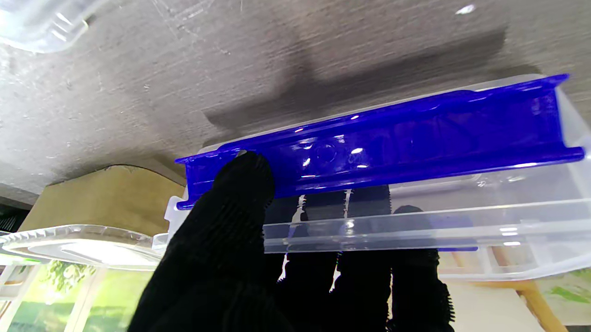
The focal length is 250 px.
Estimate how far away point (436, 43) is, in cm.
8.4
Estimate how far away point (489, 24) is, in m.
0.08
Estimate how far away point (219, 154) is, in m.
0.11
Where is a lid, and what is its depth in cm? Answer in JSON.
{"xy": [462, 132], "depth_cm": 7.8}
